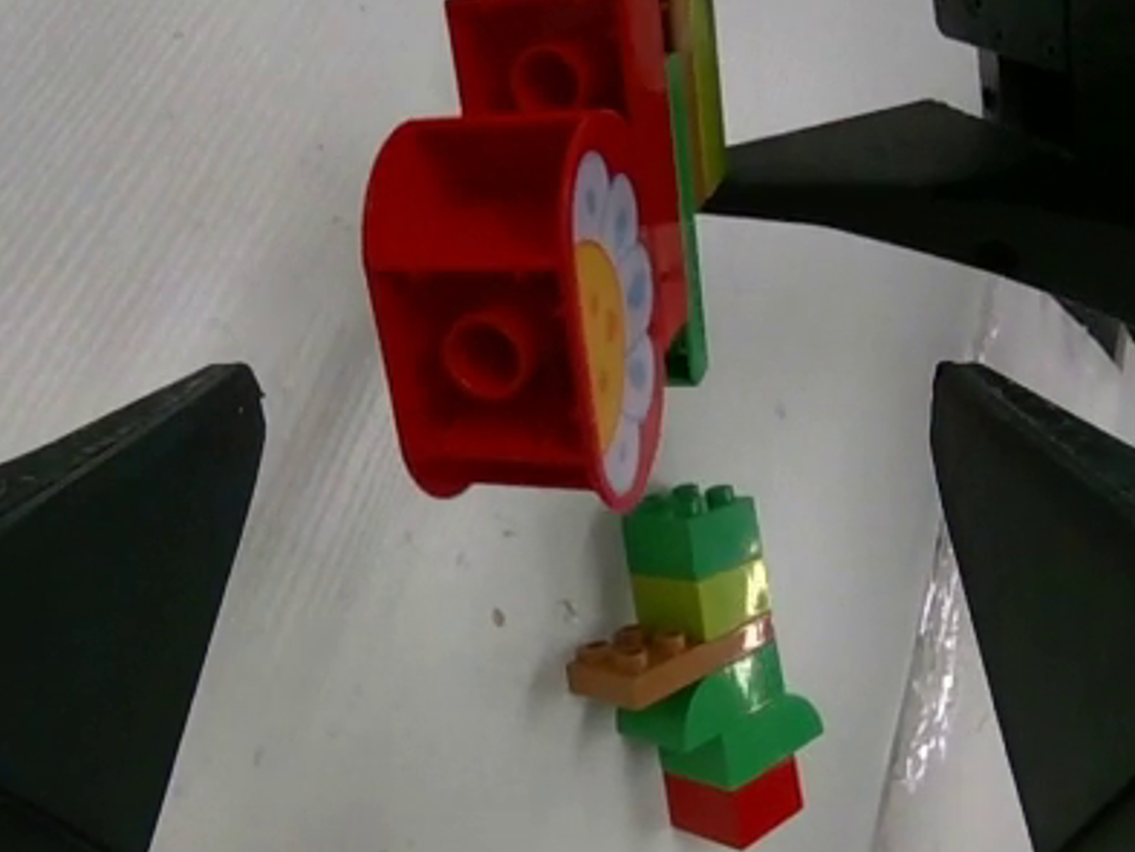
Switching this landscape shot to portrait by rotating it 90 degrees to the right, is the green brick seen at (691, 535) below or above the red block seen at (512, 275)?

Below.

Reading the image from its right edge, does the green brick seen at (691, 535) come later than the red block seen at (512, 275)?

No.

